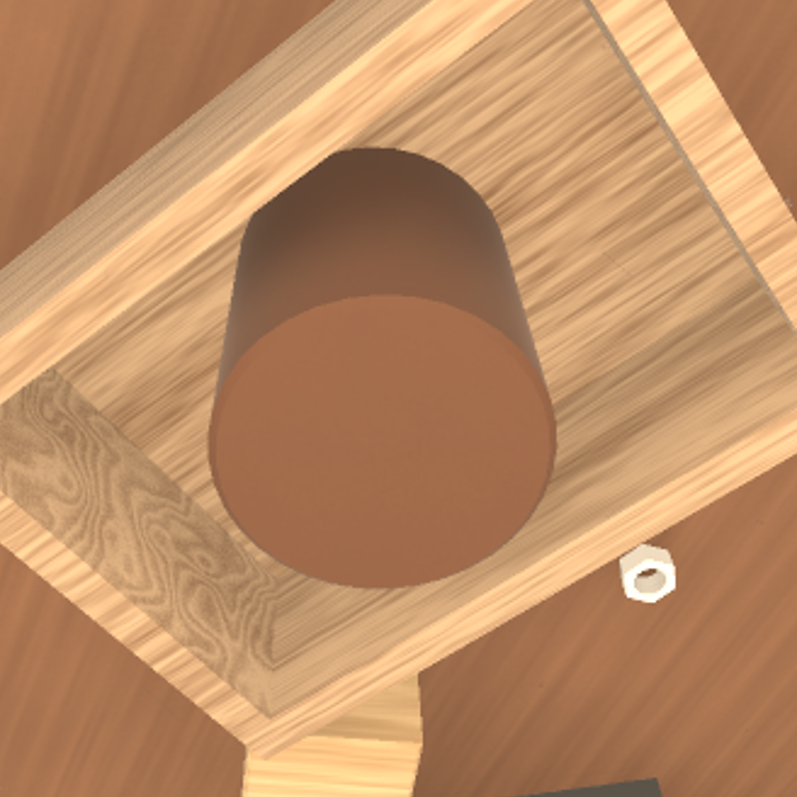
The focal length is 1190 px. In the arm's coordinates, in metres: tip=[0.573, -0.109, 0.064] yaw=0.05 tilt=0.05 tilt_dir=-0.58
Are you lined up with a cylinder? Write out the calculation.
Cylinder: at (380, 377)
Spot straight below the gripper: (387, 404)
Offset right in the picture ≈ -0.001 m
Offset up in the picture ≈ 0.003 m
Picture right, in the arm's axes = (cos(yaw), sin(yaw)) = (cos(0.05), sin(0.05)) = (0.999, 0.050)
Picture up, in the arm's axes = (-sin(yaw), cos(yaw)) = (-0.050, 0.999)
Move = offset right × picture right + offset up × picture up = -0.001 × (0.999, 0.050) + 0.003 × (-0.050, 0.999) = (-0.001, 0.003) m
New position = tip + move = (0.573, -0.109) + (-0.001, 0.003) = (0.572, -0.106) m
Length of the move = √((-0.001)² + 0.003²) = 0.003 m
Lined up (within 0.02 m)? 0.003 < 0.02, so yes
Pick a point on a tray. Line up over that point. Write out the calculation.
Tray: at (574, 224)
Spot straight below the gripper: (387, 404)
Offset right in the picture ≈ 0.032 m
Offset up in the picture ≈ 0.000 m
Picture right, in the arm's axes = (cos(yaw), sin(yaw)) = (cos(0.05), sin(0.05)) = (0.999, 0.050)
Picture up, in the arm's axes = (-sin(yaw), cos(yaw)) = (-0.050, 0.999)
Move = offset right × picture right + offset up × picture up = 0.032 × (0.999, 0.050) + 0.000 × (-0.050, 0.999) = (0.032, 0.002) m
New position = tip + move = (0.573, -0.109) + (0.032, 0.002) = (0.605, -0.107) m
Length of the move = √(0.032² + 0.002²) = 0.032 m
Lined up already (within 0.02 m)? 0.032 ≥ 0.02, so no
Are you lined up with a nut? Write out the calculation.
Nut: at (649, 584)
Spot straight below the gripper: (387, 404)
Offset right in the picture ≈ 0.052 m
Offset up in the picture ≈ -0.075 m
Picture right, in the arm's axes = (cos(yaw), sin(yaw)) = (cos(0.05), sin(0.05)) = (0.999, 0.050)
Picture up, in the arm's axes = (-sin(yaw), cos(yaw)) = (-0.050, 0.999)
Move = offset right × picture right + offset up × picture up = 0.052 × (0.999, 0.050) + (-0.075) × (-0.050, 0.999) = (0.056, -0.072) m
New position = tip + move = (0.573, -0.109) + (0.056, -0.072) = (0.629, -0.181) m
Length of the move = √(0.056² + (-0.072)²) = 0.091 m
Lined up (within 0.02 m)? 0.091 ≥ 0.02, so no
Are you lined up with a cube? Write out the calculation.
Cube: at (338, 781)
Spot straight below the gripper: (387, 404)
Offset right in the picture ≈ -0.009 m
Offset up in the picture ≈ -0.095 m
Picture right, in the arm's axes = (cos(yaw), sin(yaw)) = (cos(0.05), sin(0.05)) = (0.999, 0.050)
Picture up, in the arm's axes = (-sin(yaw), cos(yaw)) = (-0.050, 0.999)
Move = offset right × picture right + offset up × picture up = -0.009 × (0.999, 0.050) + (-0.095) × (-0.050, 0.999) = (-0.004, -0.095) m
New position = tip + move = (0.573, -0.109) + (-0.004, -0.095) = (0.569, -0.204) m
Length of the move = √((-0.004)² + (-0.095)²) = 0.095 m
Lined up (within 0.02 m)? 0.095 ≥ 0.02, so no
